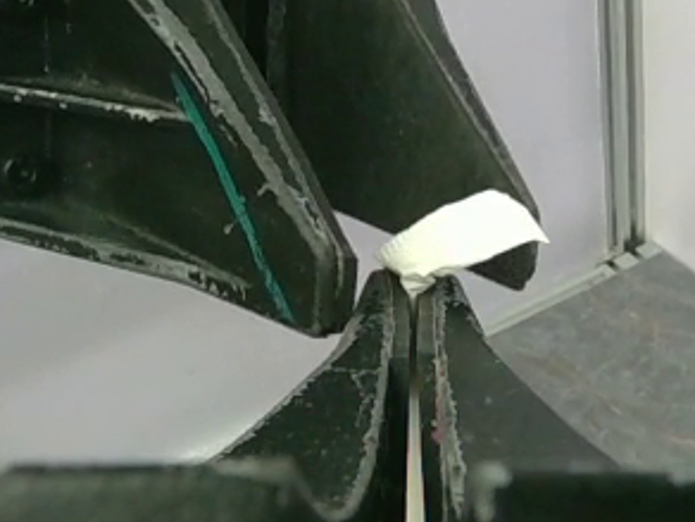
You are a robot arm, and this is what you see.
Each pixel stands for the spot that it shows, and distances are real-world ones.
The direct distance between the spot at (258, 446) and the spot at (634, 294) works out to 84.8 centimeters.
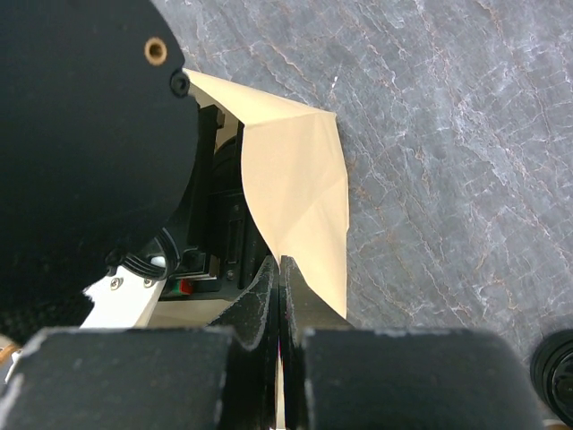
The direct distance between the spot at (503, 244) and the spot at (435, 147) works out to 12.3 centimeters.
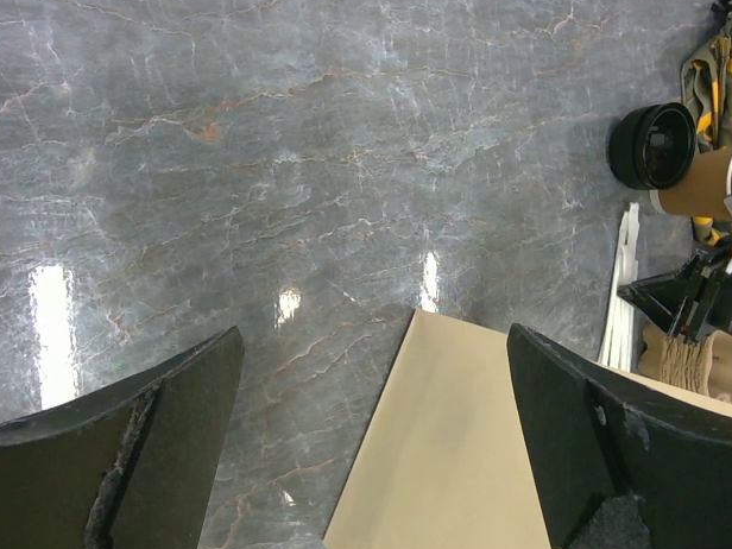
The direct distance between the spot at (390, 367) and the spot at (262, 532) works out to 16.3 centimeters.
